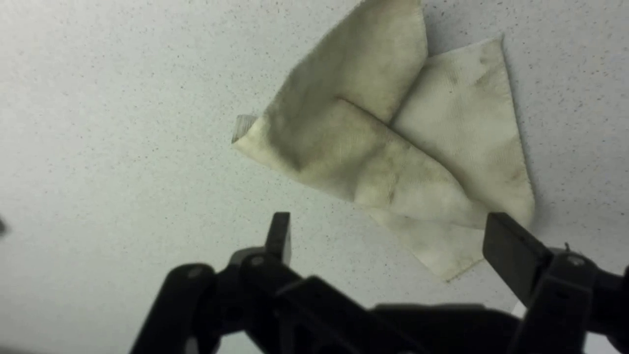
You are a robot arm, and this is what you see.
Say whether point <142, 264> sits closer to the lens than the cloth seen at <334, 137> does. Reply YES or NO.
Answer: NO
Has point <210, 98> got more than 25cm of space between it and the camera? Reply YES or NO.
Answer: YES
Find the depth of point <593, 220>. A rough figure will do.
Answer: 34cm
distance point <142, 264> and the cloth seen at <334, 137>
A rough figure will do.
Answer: 36cm
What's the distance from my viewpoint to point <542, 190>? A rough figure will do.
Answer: 34cm
